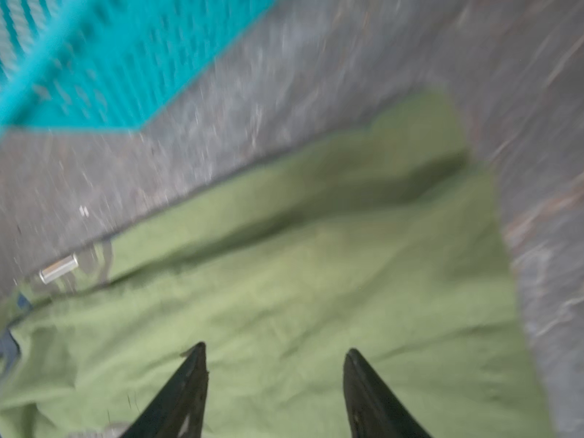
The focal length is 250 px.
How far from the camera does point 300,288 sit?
0.173 m

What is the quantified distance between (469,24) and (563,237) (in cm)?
11.7

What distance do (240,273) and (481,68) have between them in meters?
0.191

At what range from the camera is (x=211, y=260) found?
19.6cm

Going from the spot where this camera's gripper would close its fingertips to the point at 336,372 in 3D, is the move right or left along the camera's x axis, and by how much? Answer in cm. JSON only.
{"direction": "right", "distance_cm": 3.6}

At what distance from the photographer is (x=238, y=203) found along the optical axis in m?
0.189

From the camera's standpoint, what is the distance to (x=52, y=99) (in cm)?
13.7

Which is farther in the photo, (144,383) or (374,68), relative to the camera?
(144,383)

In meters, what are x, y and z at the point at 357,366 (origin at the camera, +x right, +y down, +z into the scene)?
(0.021, 0.045, 0.081)

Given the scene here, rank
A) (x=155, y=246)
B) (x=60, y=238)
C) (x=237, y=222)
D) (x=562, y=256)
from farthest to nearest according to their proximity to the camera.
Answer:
1. (x=60, y=238)
2. (x=155, y=246)
3. (x=237, y=222)
4. (x=562, y=256)

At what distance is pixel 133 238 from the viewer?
22.5 centimetres

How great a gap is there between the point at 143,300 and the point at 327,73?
0.772 feet

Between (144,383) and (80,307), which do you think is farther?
(80,307)

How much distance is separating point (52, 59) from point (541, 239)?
0.254 m

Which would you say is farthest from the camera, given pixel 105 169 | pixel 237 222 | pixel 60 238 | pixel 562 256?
pixel 60 238

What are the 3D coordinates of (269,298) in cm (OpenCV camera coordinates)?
(-1.7, 5.5, 18.0)

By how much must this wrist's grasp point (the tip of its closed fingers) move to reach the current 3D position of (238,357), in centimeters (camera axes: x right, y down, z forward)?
(-3.5, 5.0, 9.4)

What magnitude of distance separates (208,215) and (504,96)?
0.660 ft

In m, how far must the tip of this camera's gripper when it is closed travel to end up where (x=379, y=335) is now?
0.090

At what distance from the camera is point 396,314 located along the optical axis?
15.5 cm

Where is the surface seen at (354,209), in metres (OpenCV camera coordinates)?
(0.040, -0.006, 0.163)

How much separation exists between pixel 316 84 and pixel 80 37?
13.3 cm

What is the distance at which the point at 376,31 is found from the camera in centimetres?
15.8

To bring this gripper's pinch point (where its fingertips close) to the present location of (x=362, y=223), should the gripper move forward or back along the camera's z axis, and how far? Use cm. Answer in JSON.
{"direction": "forward", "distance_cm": 6.7}

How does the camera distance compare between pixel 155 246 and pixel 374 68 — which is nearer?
pixel 374 68

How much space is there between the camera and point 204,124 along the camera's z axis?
0.653ft

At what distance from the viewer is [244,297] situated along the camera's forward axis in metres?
0.187
